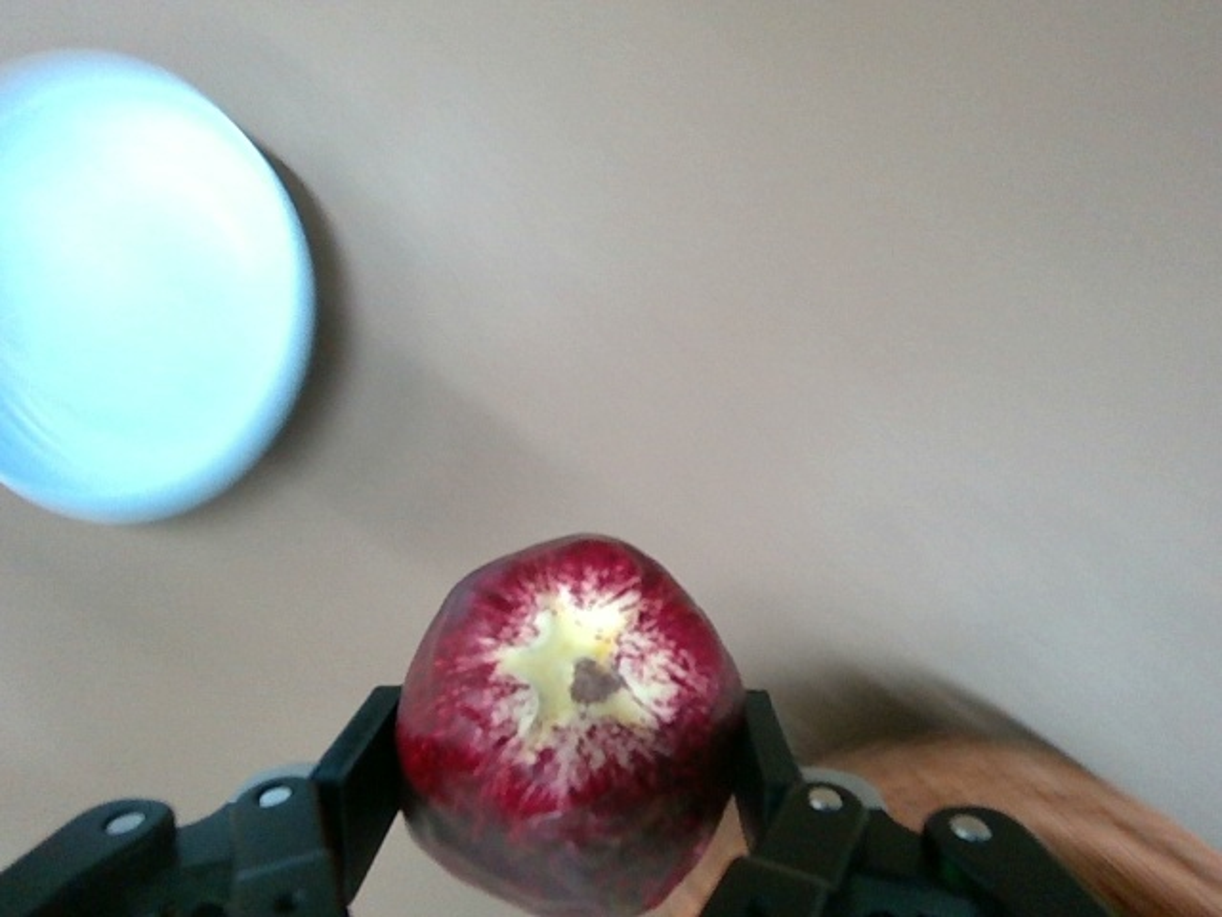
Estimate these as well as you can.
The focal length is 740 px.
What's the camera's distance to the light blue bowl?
around 347 mm
